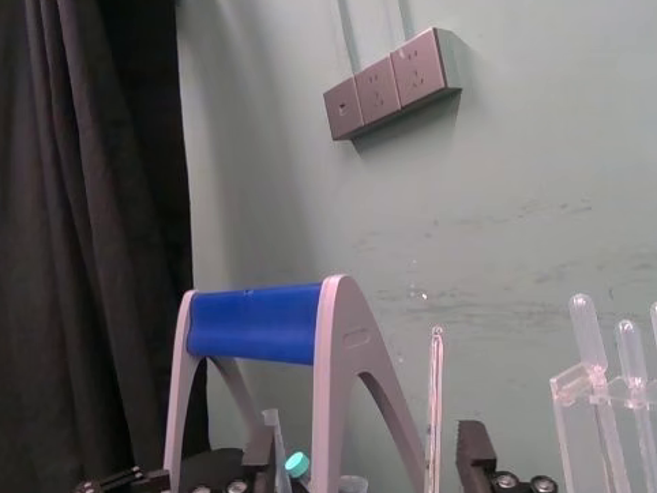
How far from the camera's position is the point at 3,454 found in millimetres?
1138

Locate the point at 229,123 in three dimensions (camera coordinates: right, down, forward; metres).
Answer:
(-0.238, -0.297, 1.299)

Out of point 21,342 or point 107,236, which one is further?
point 21,342

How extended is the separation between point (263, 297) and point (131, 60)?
1018 mm

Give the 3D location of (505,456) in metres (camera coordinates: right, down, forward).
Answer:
(0.261, 0.312, 0.782)

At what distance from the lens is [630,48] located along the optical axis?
58.1cm

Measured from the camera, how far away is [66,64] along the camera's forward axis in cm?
105.9

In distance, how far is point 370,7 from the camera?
873mm

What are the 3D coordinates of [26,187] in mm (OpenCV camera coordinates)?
(-654, -128, 1165)

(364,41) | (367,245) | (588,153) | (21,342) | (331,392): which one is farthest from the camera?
(21,342)

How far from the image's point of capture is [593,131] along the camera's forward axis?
2.050 feet

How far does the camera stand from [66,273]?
1064 mm

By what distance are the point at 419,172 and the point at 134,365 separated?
24.16 inches

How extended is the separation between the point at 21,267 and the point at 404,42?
36.19 inches

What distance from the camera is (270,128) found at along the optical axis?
45.77 inches

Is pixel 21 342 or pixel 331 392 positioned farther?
pixel 21 342

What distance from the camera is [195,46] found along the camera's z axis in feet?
4.53

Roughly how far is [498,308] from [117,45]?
1073mm

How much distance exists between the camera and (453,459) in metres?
0.86

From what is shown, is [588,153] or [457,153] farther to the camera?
[457,153]

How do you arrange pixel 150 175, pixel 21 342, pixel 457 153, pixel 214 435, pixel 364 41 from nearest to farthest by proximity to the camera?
pixel 457 153 < pixel 364 41 < pixel 21 342 < pixel 150 175 < pixel 214 435

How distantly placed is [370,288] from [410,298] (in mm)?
103

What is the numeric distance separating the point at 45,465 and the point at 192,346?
764 mm
